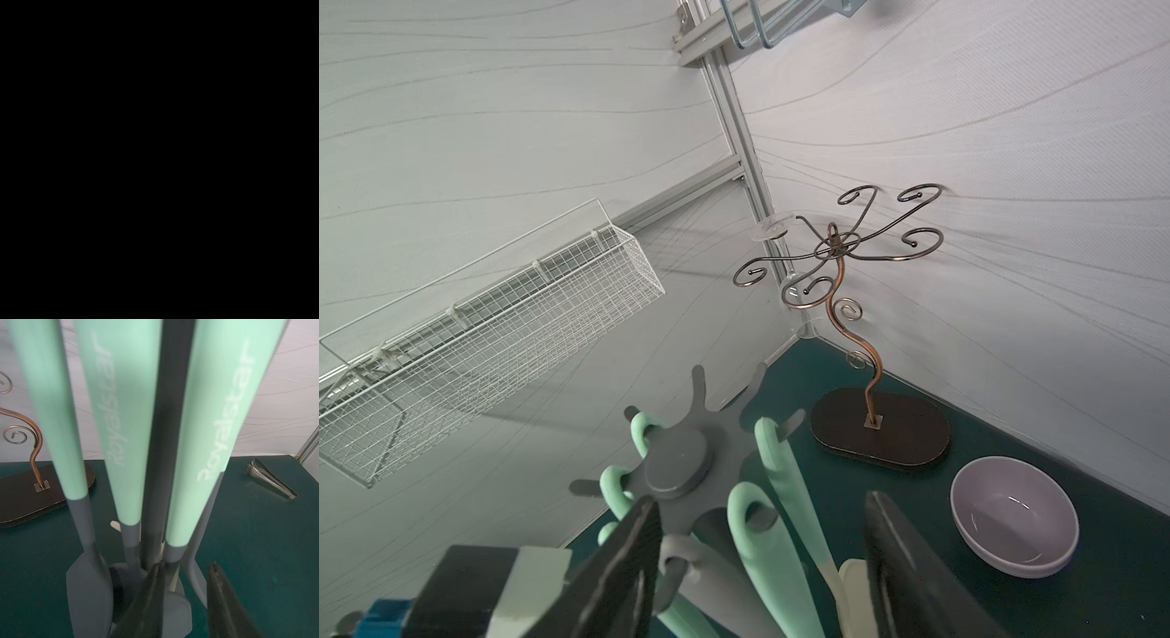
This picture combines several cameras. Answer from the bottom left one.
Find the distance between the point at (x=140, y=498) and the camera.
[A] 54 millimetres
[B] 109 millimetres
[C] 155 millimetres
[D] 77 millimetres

D

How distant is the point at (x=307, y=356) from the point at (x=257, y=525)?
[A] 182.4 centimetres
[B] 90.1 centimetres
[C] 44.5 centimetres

C

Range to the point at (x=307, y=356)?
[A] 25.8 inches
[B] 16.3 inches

B

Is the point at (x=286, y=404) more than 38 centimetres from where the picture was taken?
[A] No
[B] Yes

B

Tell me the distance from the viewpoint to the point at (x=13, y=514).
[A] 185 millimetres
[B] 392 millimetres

B

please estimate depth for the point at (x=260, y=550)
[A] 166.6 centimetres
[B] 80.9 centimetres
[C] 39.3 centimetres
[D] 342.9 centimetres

C

